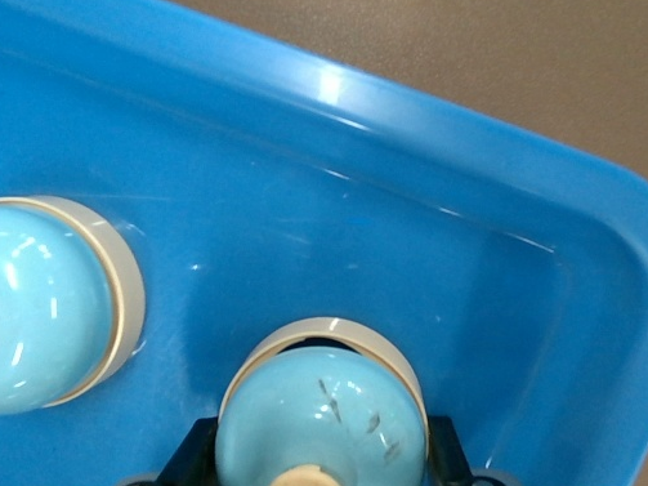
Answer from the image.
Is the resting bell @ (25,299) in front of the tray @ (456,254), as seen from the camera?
yep

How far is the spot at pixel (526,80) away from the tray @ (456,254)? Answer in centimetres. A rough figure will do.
6 centimetres

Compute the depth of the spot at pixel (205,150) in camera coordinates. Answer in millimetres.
154 millimetres

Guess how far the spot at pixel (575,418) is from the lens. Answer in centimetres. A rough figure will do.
13 centimetres

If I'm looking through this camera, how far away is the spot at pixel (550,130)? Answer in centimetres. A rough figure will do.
15 centimetres

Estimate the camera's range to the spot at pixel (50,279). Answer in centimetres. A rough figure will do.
13 centimetres

